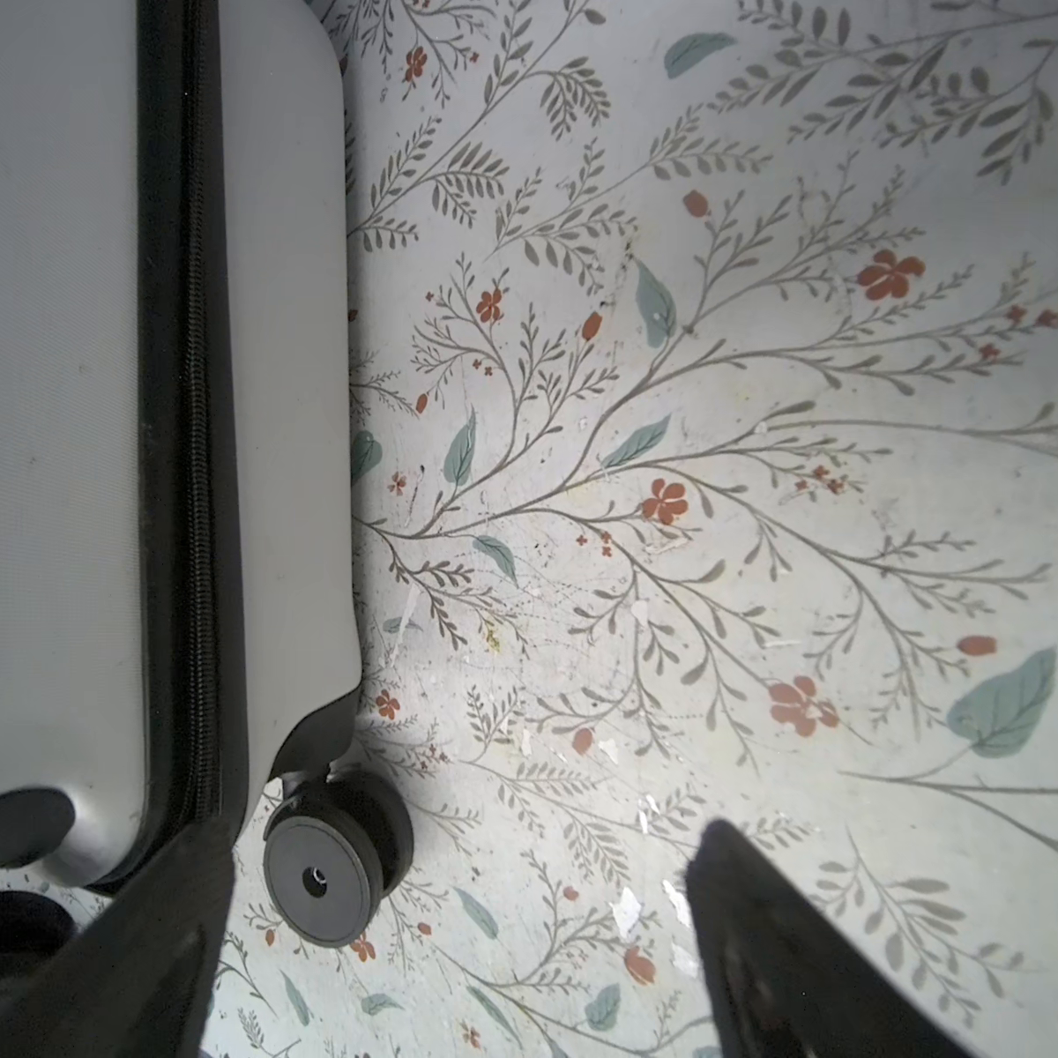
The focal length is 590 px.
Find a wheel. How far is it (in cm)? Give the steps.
Position in the image: (337, 835)
Edges: (276, 810), (390, 892)
Span in the image = √((390 - 276)² + (892 - 810)²) = 140 px
True span ≈ 6.1 cm
Depth = focal length · true span / span in the image = 590 · 6.1 / 140 = 25.7 cm
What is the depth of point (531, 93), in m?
0.237
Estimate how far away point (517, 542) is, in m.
0.249
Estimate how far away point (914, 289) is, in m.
0.173
